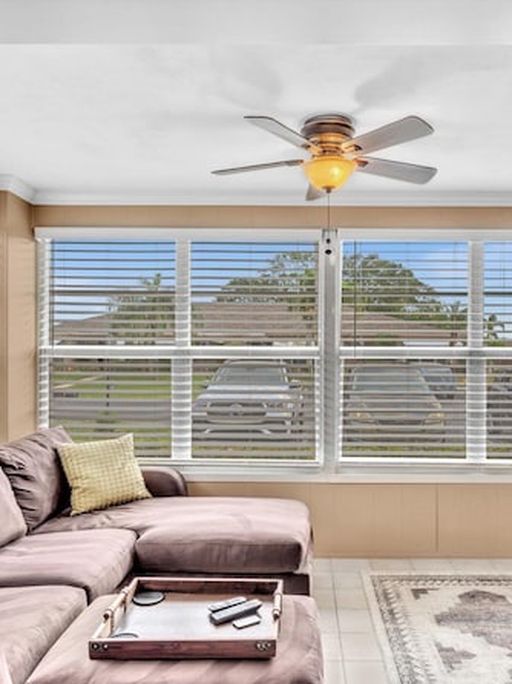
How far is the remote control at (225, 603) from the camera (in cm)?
213.1
